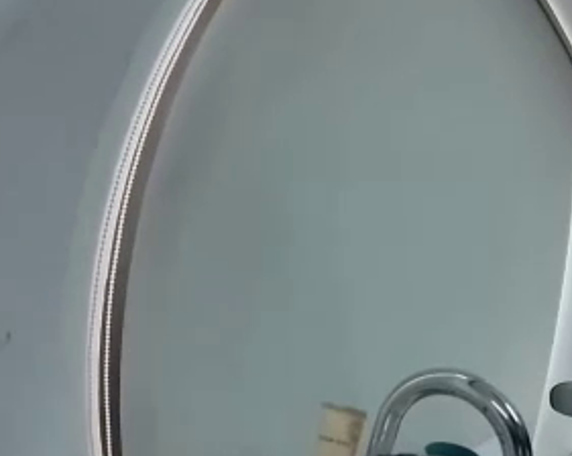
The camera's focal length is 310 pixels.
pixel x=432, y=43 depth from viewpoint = 60 centimetres
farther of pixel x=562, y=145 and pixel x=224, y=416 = pixel x=562, y=145
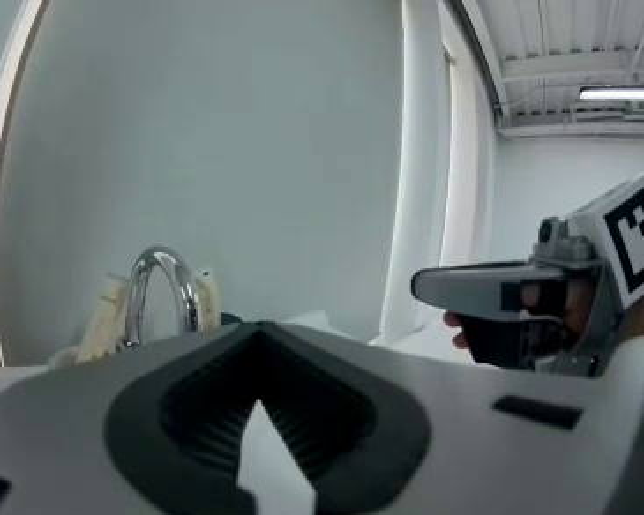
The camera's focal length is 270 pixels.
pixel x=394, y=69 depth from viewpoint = 113 centimetres
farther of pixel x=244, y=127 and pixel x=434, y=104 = pixel x=434, y=104
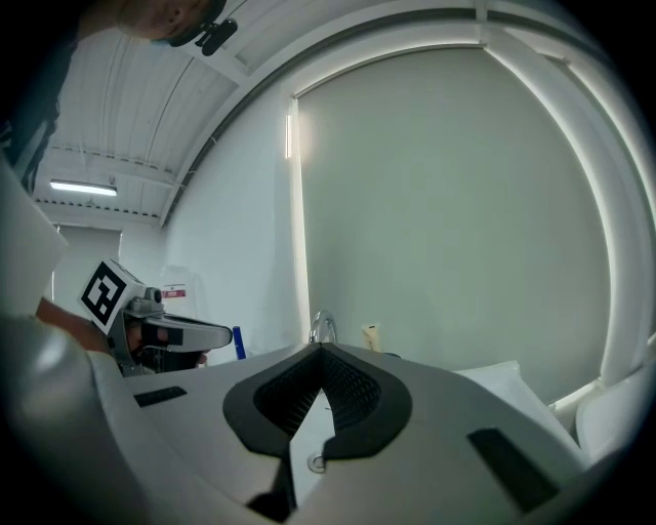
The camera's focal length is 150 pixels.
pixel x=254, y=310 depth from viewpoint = 64 centimetres
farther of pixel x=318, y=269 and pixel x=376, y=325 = pixel x=318, y=269
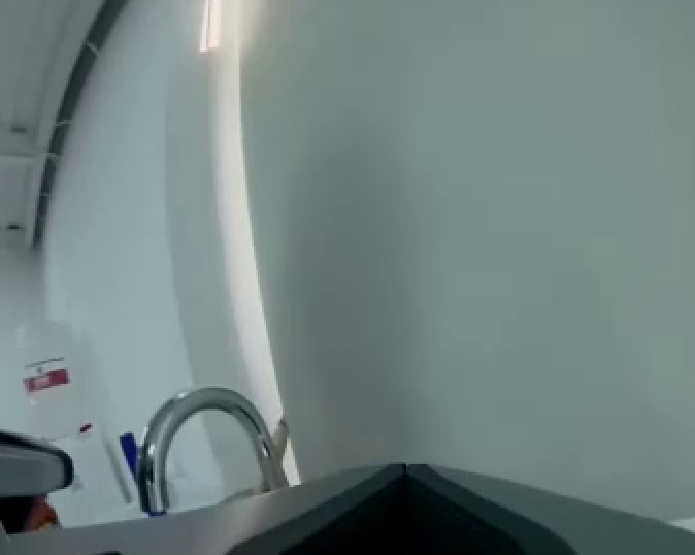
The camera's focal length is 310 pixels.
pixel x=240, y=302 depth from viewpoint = 62 centimetres
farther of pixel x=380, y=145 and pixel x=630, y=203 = pixel x=380, y=145
